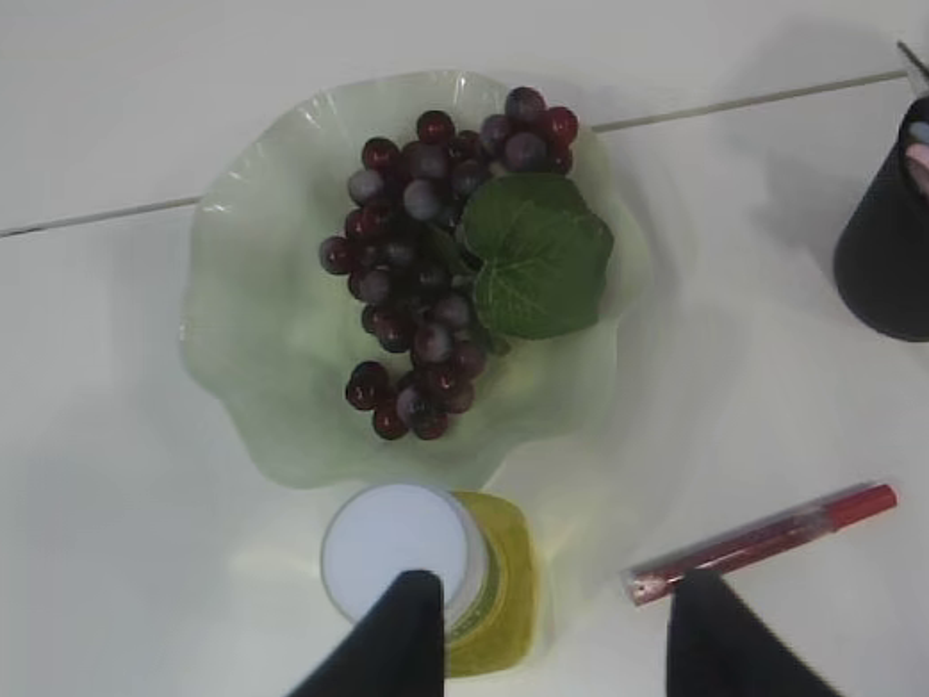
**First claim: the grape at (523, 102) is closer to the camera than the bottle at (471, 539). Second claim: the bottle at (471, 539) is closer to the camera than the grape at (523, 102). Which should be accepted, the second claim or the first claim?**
The second claim.

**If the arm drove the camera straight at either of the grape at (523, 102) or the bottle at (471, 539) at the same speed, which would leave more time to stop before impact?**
The grape.

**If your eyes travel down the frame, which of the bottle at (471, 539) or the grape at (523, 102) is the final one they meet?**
The bottle.

